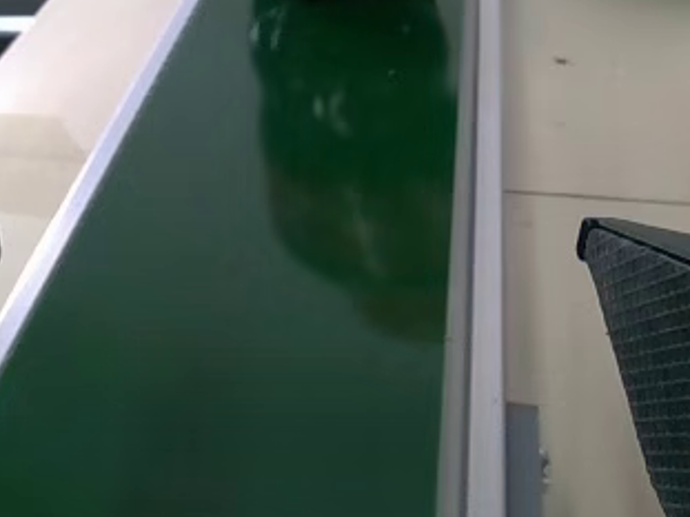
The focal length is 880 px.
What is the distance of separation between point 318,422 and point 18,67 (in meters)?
0.29

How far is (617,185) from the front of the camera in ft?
0.98

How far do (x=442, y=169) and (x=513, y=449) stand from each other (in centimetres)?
6.9

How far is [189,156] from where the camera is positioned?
19.9 centimetres

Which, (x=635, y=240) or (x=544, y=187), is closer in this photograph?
(x=635, y=240)

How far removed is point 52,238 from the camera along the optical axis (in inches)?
6.96

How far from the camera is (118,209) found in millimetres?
184

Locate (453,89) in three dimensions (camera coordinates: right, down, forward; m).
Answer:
(0.026, -0.042, 0.218)

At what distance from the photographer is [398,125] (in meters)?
0.21

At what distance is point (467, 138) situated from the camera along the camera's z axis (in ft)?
0.67

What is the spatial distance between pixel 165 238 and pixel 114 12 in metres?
0.27

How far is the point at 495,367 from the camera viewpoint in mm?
155

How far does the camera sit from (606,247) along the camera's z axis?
0.10 metres

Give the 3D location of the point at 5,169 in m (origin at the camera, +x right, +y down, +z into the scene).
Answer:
(-0.129, -0.033, 0.320)

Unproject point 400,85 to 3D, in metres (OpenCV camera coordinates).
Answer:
(0.013, -0.043, 0.220)

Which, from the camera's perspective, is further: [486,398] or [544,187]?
[544,187]

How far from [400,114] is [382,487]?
10.0 centimetres

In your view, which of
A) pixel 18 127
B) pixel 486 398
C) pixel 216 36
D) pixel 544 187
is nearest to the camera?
pixel 486 398

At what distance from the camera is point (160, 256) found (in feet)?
0.57

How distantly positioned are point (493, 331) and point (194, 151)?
0.08 m

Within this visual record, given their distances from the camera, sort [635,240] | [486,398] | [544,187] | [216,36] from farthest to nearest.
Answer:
[544,187] > [216,36] > [486,398] > [635,240]

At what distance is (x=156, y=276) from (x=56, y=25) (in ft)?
0.91
